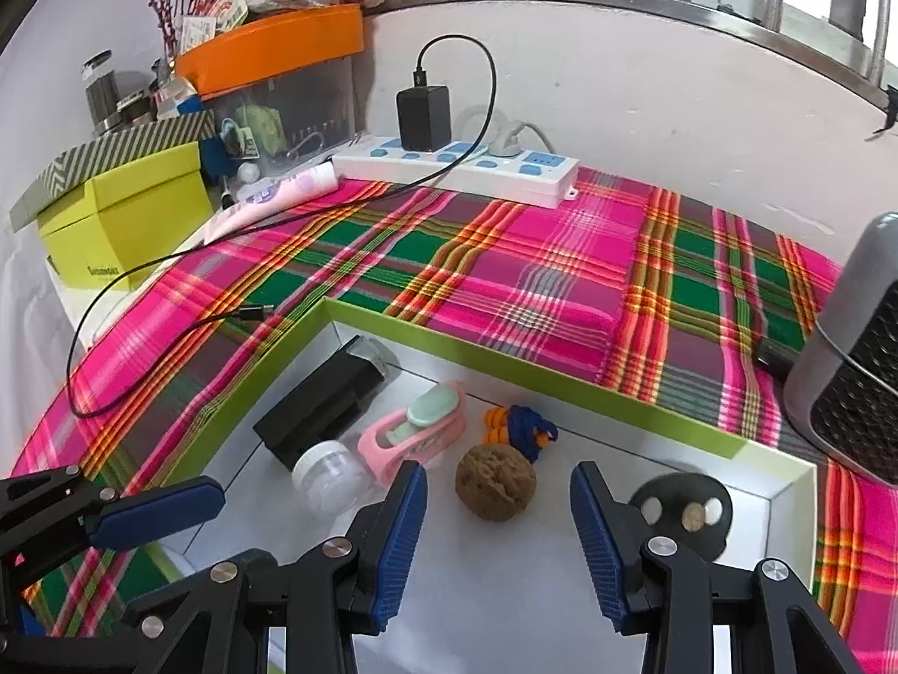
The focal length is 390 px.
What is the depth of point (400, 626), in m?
0.119
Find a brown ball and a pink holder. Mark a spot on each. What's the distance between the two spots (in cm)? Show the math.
Brown ball: pixel (496, 481), depth ≈ 13.5 cm
Pink holder: pixel (425, 444), depth ≈ 15.4 cm
Difference in the image plane ≈ 3.0 cm
Depth difference = 15.4 − 13.5 = 1.9 cm
Total distance = √(difference in the image plane² + depth difference²) = √(3.0² + 1.9²) = 3.6 cm
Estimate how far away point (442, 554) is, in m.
0.138
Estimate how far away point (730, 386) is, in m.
0.187
